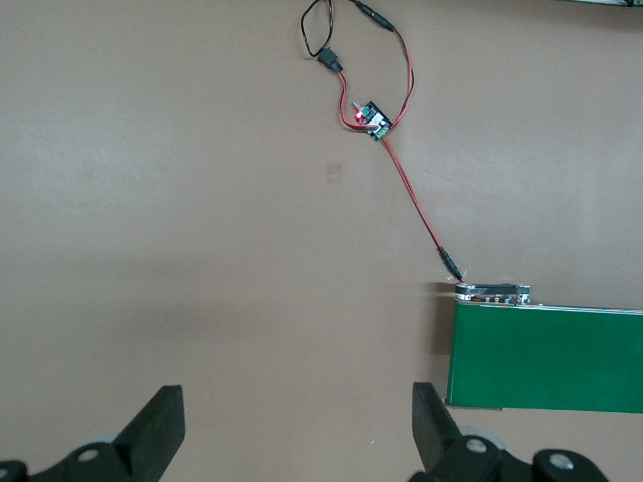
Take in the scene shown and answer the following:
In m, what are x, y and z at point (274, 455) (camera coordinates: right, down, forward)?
(-0.081, 0.342, 0.630)

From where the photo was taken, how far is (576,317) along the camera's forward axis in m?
0.551

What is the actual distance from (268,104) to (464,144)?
0.302 meters

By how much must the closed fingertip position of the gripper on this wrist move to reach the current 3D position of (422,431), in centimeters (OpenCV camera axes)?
(4.4, 0.3, -2.9)

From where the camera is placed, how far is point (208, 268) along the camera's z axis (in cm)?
59.8

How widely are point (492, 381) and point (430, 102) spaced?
0.419 meters

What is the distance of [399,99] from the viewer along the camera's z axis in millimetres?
583

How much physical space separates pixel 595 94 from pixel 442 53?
245mm

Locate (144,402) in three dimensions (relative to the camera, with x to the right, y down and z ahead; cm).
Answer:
(-28.7, 24.9, 61.4)

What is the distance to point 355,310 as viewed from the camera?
2.007 ft

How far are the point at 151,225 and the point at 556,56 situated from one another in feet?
2.182

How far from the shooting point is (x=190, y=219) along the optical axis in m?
0.590

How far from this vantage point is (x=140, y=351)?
0.606 meters

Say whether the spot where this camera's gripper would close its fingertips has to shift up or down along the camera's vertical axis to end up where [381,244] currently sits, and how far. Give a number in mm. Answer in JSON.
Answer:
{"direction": "up", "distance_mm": 64}

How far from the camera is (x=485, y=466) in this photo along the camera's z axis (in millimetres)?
96

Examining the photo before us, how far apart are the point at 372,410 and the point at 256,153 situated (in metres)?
0.445

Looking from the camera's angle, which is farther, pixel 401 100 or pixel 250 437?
pixel 250 437

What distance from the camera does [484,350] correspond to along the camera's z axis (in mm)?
553

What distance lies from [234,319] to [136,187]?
0.820 feet

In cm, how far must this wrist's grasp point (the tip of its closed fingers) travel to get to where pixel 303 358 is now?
46.8

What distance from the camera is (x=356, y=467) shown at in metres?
0.637

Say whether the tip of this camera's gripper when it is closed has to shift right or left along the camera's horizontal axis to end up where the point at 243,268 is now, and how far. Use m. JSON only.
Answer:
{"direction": "left", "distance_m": 0.114}

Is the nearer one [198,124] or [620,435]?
[198,124]

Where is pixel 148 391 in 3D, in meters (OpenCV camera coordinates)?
(-0.280, 0.231, 0.612)

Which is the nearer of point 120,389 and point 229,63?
point 229,63
